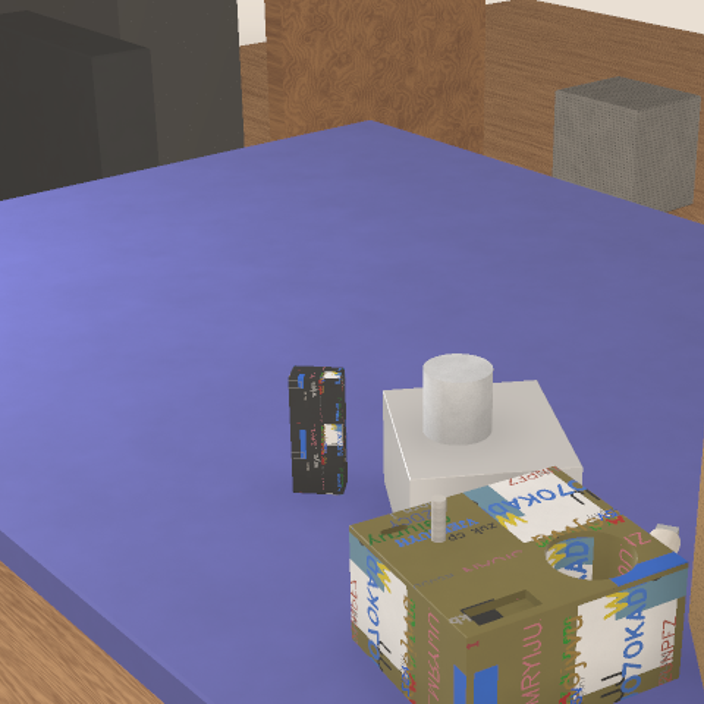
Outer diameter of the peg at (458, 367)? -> About 44 mm
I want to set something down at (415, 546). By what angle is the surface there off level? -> About 0 deg
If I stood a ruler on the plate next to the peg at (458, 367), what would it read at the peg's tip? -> About 43 mm
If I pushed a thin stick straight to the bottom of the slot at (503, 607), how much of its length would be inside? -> About 5 mm
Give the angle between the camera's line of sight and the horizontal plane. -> About 24 deg
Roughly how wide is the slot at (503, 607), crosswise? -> About 15 mm
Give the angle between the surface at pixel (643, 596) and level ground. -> About 90 deg
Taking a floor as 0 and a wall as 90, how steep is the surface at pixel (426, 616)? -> About 90 deg
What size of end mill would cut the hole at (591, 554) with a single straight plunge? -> About 49 mm
